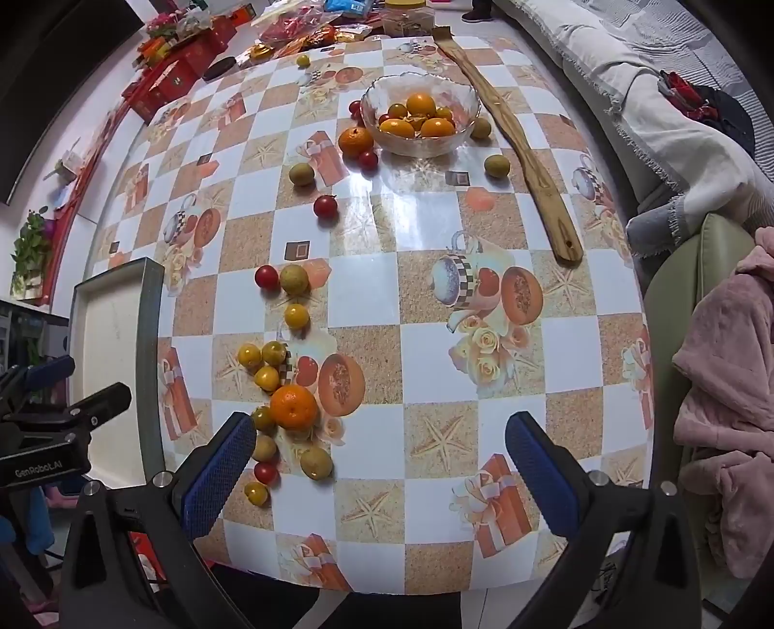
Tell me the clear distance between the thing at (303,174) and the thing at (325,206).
Approximately 3 cm
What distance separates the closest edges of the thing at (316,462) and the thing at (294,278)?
Approximately 13 cm
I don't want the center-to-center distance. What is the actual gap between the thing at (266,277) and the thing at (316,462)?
Approximately 15 cm
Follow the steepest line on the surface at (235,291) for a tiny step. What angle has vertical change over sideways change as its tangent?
Approximately 0 deg
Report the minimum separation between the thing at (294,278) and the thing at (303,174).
Approximately 10 cm
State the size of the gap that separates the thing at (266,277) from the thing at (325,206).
Approximately 7 cm
